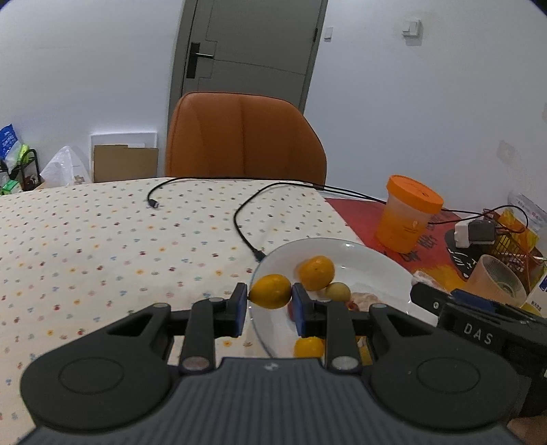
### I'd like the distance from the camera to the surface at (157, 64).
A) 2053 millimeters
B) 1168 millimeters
B)

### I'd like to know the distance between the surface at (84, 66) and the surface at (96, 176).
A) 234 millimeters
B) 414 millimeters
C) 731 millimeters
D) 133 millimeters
C)

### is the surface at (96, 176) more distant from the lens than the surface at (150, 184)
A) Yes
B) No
A)

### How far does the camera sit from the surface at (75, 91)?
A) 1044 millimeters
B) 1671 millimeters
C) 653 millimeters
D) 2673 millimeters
A)

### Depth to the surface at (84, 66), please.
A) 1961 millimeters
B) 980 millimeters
B)

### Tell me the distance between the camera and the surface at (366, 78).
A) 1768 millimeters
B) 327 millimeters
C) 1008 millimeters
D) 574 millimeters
C)

